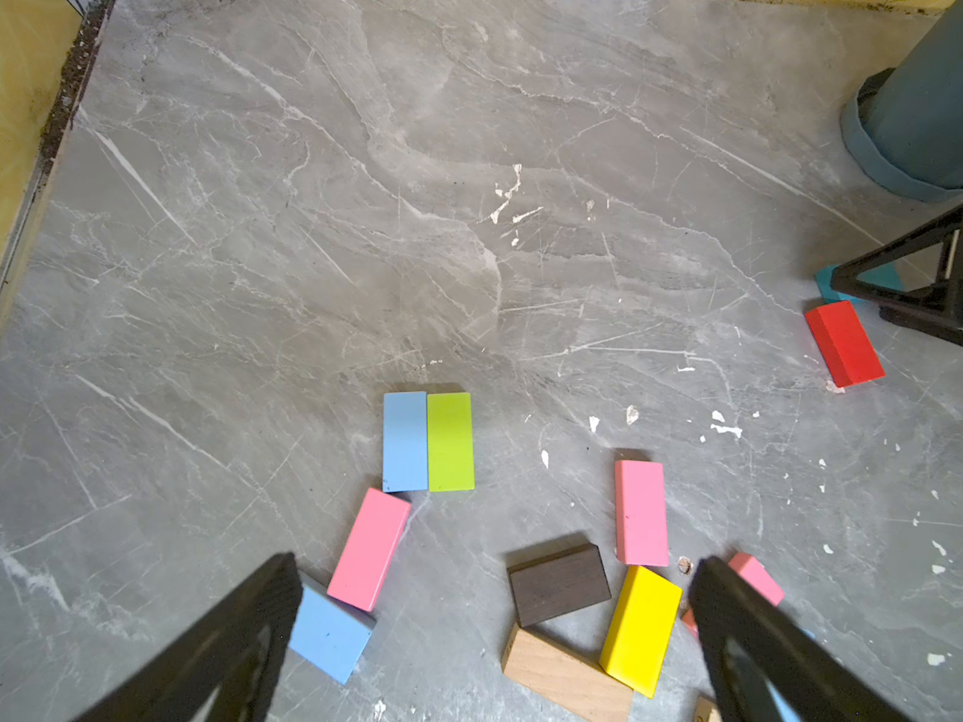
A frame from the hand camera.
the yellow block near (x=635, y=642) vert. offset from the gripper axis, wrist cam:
Down: 17.0 centimeters
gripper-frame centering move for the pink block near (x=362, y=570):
Left: 7.6 centimeters, then down: 13.3 centimeters
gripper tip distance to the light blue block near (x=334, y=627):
19.3 centimeters
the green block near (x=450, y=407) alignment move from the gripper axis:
Left: 2.5 centimeters, then down: 6.9 centimeters
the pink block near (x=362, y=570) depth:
24.3 centimeters
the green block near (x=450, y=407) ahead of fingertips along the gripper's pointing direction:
16.7 centimeters
